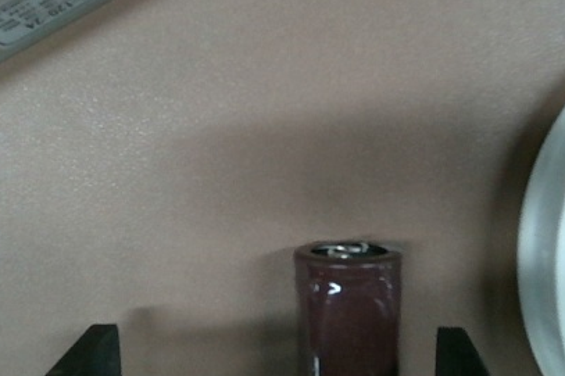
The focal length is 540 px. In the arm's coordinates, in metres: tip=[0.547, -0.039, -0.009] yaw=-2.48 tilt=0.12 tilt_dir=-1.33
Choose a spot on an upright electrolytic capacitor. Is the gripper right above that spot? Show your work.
Upright electrolytic capacitor: pixel (347, 357)
Going straight down, the gripper lands at: (277, 356)
Offset right in the image ≈ 0.019 m
Offset up in the image ≈ 0.008 m
Image right, in the arm's axes = (cos(yaw), sin(yaw)) = (cos(-2.48), sin(-2.48)) = (-0.789, -0.614)
Image up, in the arm's axes = (-sin(yaw), cos(yaw)) = (0.614, -0.789)
Move = offset right · image right + offset up · image up = 0.019 · (-0.789, -0.614) + 0.008 · (0.614, -0.789) = (-0.010, -0.018) m
Target = tip + move = (0.547, -0.039) + (-0.010, -0.018) = (0.537, -0.057) m
Distance to move = √((-0.010)² + (-0.018)²) = 0.021 m
Lined up (within 0.02 m)? 0.021 ≥ 0.02, so no
